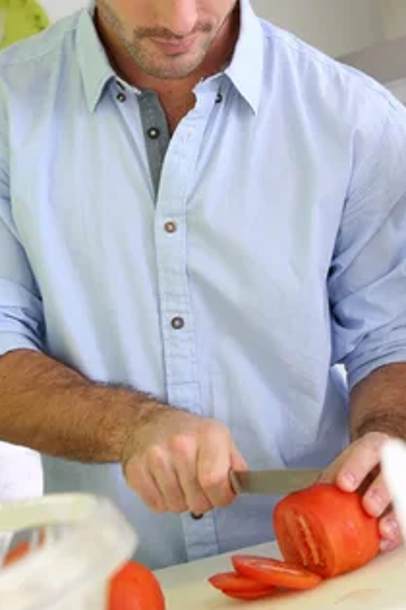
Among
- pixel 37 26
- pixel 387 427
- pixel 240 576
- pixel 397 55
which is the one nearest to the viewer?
pixel 240 576

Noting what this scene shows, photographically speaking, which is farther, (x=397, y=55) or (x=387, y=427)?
(x=397, y=55)

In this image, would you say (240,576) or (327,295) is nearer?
(240,576)

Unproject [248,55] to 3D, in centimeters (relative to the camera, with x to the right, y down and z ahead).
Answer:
(5, -26, 134)

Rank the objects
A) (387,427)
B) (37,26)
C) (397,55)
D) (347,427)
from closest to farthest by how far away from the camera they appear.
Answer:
(387,427)
(347,427)
(397,55)
(37,26)

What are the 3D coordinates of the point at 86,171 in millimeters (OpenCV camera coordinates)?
(-122, -139, 1332)

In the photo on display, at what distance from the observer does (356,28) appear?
148 inches

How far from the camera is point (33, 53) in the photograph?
143 cm

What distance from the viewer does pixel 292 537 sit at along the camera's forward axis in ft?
3.11

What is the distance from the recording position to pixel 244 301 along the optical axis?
1.31 meters

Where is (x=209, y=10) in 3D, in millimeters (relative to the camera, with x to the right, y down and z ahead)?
(6, -278, 1204)

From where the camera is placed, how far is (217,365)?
52.1 inches

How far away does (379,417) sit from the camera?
4.00ft

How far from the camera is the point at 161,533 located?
1337mm

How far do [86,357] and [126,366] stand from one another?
4cm

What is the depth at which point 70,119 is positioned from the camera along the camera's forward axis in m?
1.37

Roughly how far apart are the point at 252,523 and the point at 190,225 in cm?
31

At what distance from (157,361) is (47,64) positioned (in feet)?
1.15

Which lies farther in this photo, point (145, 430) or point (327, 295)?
point (327, 295)

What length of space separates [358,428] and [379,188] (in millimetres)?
270

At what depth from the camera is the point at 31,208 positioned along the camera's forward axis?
1323 mm

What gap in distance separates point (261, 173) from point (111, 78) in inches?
7.3

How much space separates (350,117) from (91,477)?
1.53ft
